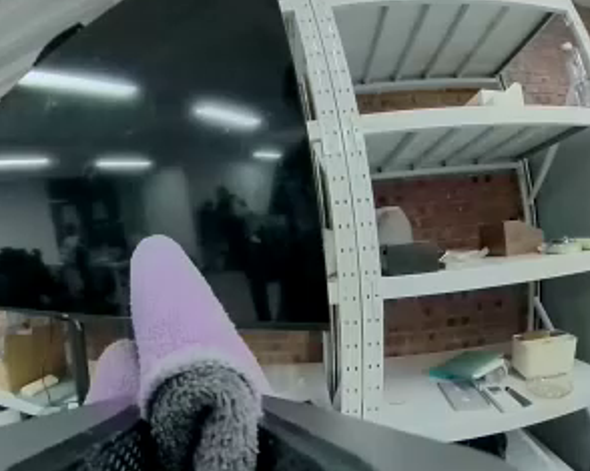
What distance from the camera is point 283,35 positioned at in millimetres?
447

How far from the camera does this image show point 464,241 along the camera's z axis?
159.8cm

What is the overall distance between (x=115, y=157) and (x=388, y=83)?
145.3 centimetres

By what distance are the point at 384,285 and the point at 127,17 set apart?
3.044 feet

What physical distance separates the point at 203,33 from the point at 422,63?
128.8 centimetres

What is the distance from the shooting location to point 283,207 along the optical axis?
47.7 cm

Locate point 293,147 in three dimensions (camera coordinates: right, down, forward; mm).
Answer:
(2, -134, 464)

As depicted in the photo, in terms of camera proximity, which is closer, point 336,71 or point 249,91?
point 249,91

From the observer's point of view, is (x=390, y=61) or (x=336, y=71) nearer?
(x=336, y=71)

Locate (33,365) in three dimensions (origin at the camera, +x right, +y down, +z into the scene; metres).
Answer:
(-1.131, 0.610, 0.960)

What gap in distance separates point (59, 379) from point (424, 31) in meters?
2.21

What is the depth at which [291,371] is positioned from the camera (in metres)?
1.39

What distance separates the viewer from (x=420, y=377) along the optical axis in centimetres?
122.5

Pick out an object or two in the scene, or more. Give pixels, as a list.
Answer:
- cloth (185, 327)

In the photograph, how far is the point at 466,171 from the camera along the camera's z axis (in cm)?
154.7

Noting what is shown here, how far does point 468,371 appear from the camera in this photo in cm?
109.7

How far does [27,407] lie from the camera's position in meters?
0.80

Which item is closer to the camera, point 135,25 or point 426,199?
point 135,25
